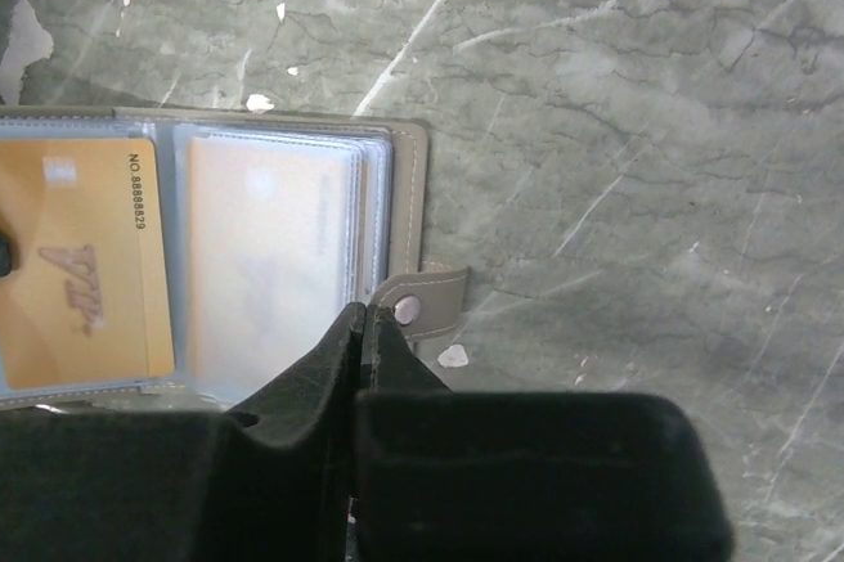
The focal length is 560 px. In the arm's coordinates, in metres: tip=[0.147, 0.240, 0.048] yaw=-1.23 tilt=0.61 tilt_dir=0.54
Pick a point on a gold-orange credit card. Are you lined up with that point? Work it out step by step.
Gold-orange credit card: at (64, 192)
Spot straight below the gripper: (382, 291)
Gap right in the image ≈ -0.097 m
Gap up in the image ≈ 0.030 m
Image right, in the arm's axes = (cos(yaw), sin(yaw)) = (cos(-1.23), sin(-1.23)) = (0.334, -0.942)
Image up, in the arm's axes = (-sin(yaw), cos(yaw)) = (0.942, 0.334)
Move = gap right × image right + gap up × image up = -0.097 × (0.334, -0.942) + 0.030 × (0.942, 0.334) = (-0.004, 0.101) m
Goal = tip + move = (0.147, 0.240) + (-0.004, 0.101) = (0.143, 0.341) m
Length of the move = √((-0.004)² + 0.101²) = 0.101 m
Lined up (within 0.02 m)? 0.101 ≥ 0.02, so no
